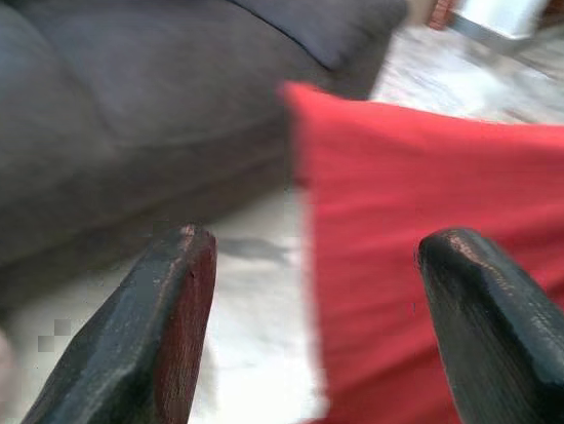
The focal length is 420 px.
Could you figure out which of point (435, 304) and point (36, 25) is farther away?
Point (36, 25).
What's the depth to point (451, 311)? I need it in centimeters. Roughly is fine.
8 cm.
Distance of point (188, 381) relative to point (36, 25)? I need it in centimeters. Roughly is fine.
95 cm.
Estimate depth: point (111, 141). I need it in centimeters. Roughly is fine.
67 cm.
depth from camera for point (188, 381)
I need it in centimeters. Roughly is fine.
8 cm.
how far away is point (182, 27) from the camera in this shot
I need it in centimeters. Roughly is fine.
84 cm.
how far away is point (120, 3) from the camera in this shot
I need it in centimeters. Roughly is fine.
88 cm.
